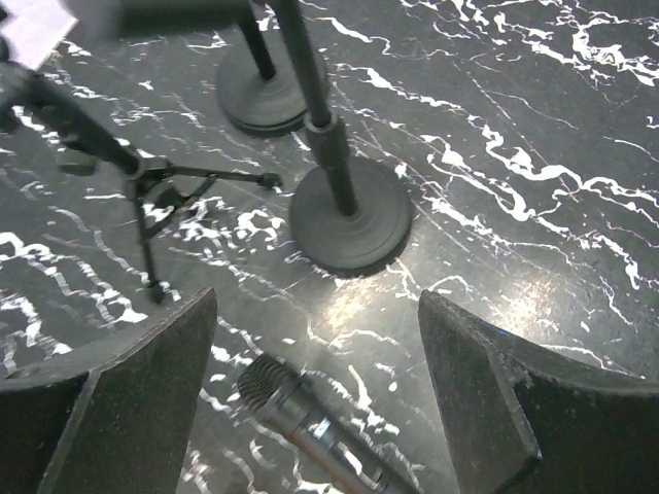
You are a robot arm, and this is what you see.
**In this gripper-camera view, which is closer to the fingertips: the round-base stand near x=353, y=246 or the microphone near x=284, y=403?**
the microphone

**answer left or right: which way must the tripod near x=90, y=144 move to be horizontally centred in the image?**
right

**Tell me: right or left, which direction moves the gripper away from the black holder near x=351, y=206?**
left

**Tell me if the tripod near x=90, y=144 is up or down from the round-base stand near x=353, y=246 in this photo.**
up

